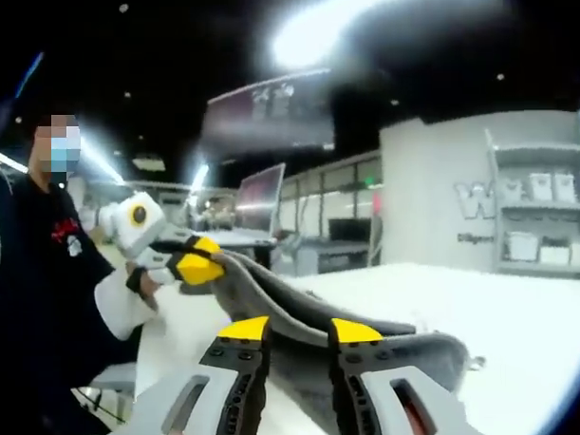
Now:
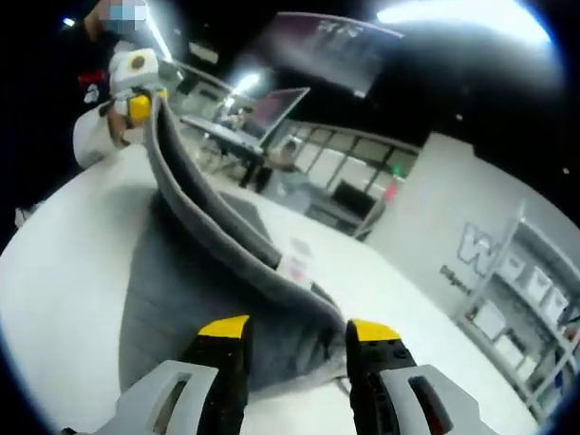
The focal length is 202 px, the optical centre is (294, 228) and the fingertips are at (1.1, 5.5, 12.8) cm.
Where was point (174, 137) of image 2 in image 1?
[266, 275]
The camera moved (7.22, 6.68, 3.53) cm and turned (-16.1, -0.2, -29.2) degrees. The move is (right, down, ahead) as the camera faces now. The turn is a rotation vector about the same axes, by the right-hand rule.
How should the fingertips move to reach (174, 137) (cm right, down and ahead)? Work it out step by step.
In image 1: (266, 275)
Lens distortion: too large to triangulate
Depth by eye ≈ 14.7 cm
Right of the camera ≈ -11.1 cm
Down from the camera ≈ -8.3 cm
Offset = (right, down, depth) - fingertips = (-11.1, -8.3, 14.7) - (1.1, 5.5, 12.8) = (-12.2, -13.8, 1.9) cm
Would closing now pinch that exact spot? no
